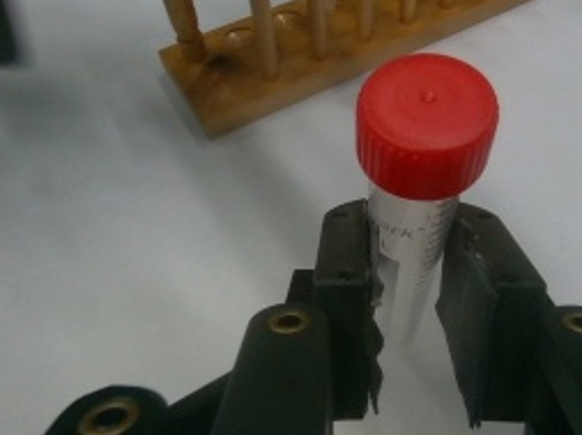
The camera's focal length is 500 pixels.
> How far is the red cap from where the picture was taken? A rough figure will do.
6 centimetres
